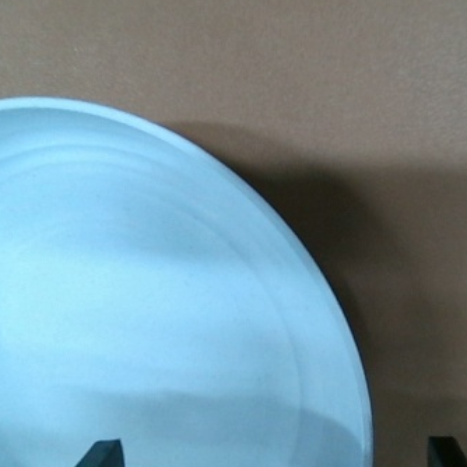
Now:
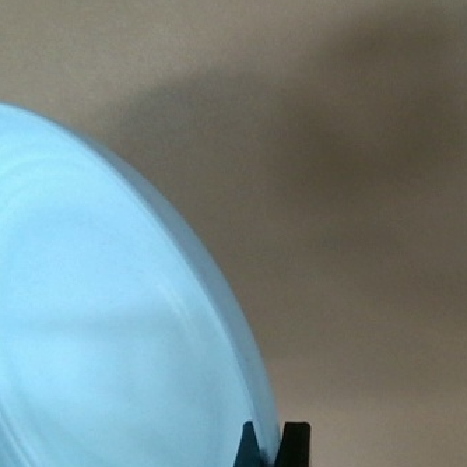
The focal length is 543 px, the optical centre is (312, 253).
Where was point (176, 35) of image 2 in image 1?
out of view
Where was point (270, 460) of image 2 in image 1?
on the gripper
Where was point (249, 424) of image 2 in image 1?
on the gripper
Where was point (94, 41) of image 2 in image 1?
out of view
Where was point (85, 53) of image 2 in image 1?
out of view
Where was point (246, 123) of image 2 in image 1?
out of view
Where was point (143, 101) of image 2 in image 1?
out of view
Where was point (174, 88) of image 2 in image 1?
out of view
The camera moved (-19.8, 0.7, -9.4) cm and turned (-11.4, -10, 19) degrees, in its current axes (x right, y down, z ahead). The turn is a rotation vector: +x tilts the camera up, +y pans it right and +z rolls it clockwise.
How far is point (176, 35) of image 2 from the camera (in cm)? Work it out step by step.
In image 1: out of view, so can't triangulate
Estimated depth ≈ 32.5 cm
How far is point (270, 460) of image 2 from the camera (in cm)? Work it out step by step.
In image 1: it moves with the camera, so can't triangulate
Estimated depth ≈ 14.1 cm
